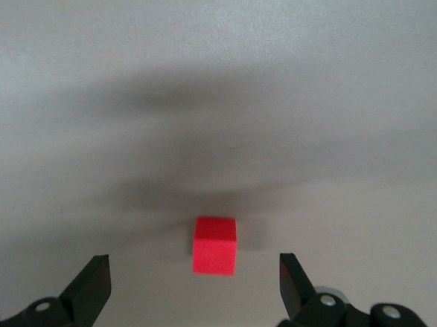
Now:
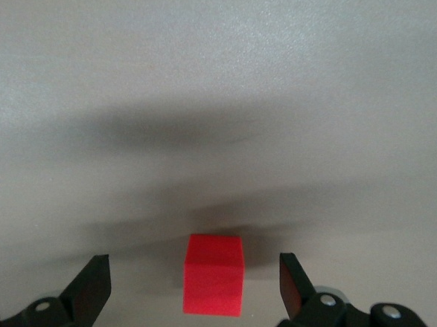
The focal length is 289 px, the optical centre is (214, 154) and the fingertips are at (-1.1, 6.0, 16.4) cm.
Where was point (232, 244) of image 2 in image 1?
[230, 223]
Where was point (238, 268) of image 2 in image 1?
[233, 242]
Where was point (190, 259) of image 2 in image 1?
[198, 236]
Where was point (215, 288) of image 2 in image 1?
[217, 257]
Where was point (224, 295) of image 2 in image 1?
[223, 261]
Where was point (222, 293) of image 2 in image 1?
[222, 260]
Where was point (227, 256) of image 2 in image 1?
[226, 233]
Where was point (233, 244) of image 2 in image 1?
[230, 223]
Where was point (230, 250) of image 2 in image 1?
[228, 229]
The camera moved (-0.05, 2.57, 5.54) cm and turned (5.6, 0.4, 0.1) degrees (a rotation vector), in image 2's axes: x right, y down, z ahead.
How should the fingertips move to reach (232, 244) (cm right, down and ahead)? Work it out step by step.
In image 1: (230, 223)
Lens distortion: small
Corrected for the turn = (230, 223) rotated by (-5.6, -0.4, -0.1) degrees = (229, 254)
Parallax in y = 254 - 244 = 10 px
Pixels from centre = 254 - 154 = 100 px
Depth = (focal length * move down - pixels from centre * move ahead) / parallax = (289 * 2.57 - 100 * 5.54) / 10 = (742.73 - 554) / 10 = 188.73 / 10 = 18.9 cm
Right of the camera = (x - centre x) * depth / focal length = (232 - 214) * 18.9 / 289 = 1.2 cm
Down from the camera = (y - centre y) * depth / focal length = (244 - 154) * 18.9 / 289 = 5.9 cm
From the fingertips = (right, down, depth) - fingertips = (1.2, 5.9, 18.9) - (-1.1, 6.0, 16.4) = (2.3, -0.1, 2.5) cm
Is that point where the fingertips would close? no
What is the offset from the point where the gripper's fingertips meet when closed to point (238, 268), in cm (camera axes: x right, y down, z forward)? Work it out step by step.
In image 1: (233, 242)
Lens distortion: small
Corrected for the turn = (233, 242) rotated by (-5.6, -0.4, -0.1) degrees = (232, 274)
Parallax in x = 232 - 238 = -6 px, too small to triangulate
Depth by eye ≈ 16.3 cm
Right of the camera = (x - centre x) * depth / focal length = (238 - 214) * 16.3 / 289 = 1.4 cm
Down from the camera = (y - centre y) * depth / focal length = (268 - 154) * 16.3 / 289 = 6.4 cm
From the fingertips = (right, down, depth) - fingertips = (1.4, 6.4, 16.3) - (-1.1, 6.0, 16.4) = (2.5, 0.4, -0.1) cm
Is that point where the fingertips would close? maybe
